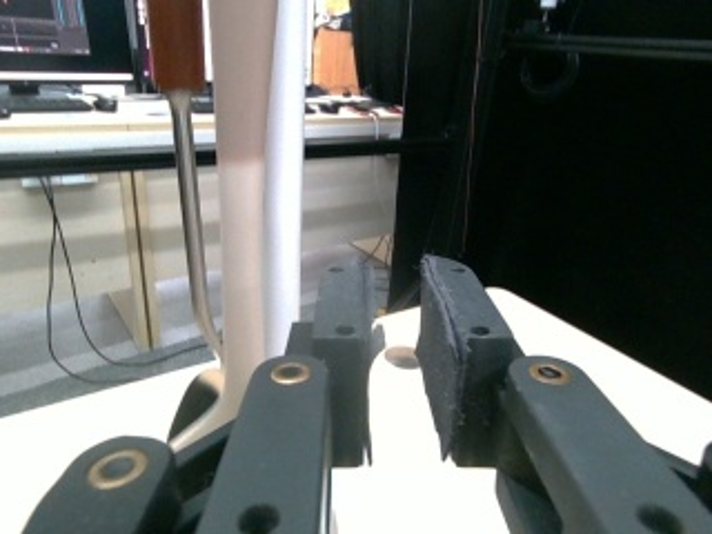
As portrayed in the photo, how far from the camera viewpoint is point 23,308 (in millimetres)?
1275

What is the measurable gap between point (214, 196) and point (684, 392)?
50.49 inches

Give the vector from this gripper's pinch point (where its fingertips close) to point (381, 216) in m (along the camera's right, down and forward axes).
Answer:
(0.095, -0.212, 1.863)

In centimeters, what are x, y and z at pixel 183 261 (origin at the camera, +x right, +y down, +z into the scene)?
(-54.6, -1.8, 151.7)

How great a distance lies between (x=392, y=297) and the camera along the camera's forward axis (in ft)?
5.496

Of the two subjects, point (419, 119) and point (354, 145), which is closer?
point (354, 145)

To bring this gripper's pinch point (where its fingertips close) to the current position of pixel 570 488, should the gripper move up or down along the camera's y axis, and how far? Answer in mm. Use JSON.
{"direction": "down", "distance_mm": 17}

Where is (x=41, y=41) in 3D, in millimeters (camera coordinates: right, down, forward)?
(-893, -640, 1342)

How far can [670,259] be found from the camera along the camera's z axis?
116.5cm

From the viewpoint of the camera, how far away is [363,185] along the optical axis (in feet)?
6.109

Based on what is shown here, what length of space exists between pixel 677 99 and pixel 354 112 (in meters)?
1.000

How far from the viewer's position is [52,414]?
0.425 metres

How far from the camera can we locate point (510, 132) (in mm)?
1466

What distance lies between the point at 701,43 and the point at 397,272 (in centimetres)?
97.6

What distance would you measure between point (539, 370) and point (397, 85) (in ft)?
6.787

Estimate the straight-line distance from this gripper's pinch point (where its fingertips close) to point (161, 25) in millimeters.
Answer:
109

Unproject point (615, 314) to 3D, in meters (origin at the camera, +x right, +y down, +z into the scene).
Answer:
(0.698, 0.129, 1.307)

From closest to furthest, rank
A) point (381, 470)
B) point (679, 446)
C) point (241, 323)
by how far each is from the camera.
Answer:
point (241, 323) < point (381, 470) < point (679, 446)

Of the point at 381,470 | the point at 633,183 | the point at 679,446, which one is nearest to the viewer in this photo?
the point at 381,470

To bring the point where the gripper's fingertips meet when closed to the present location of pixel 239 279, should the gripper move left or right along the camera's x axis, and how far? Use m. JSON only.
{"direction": "left", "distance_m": 0.047}

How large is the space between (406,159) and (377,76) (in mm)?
781

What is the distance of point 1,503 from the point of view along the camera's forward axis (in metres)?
0.344

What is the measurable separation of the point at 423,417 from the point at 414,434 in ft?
0.092

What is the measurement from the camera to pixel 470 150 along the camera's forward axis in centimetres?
141.7

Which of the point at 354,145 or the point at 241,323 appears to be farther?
the point at 354,145

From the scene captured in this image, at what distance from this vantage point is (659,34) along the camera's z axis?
3.560ft

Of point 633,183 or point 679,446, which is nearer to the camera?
point 679,446
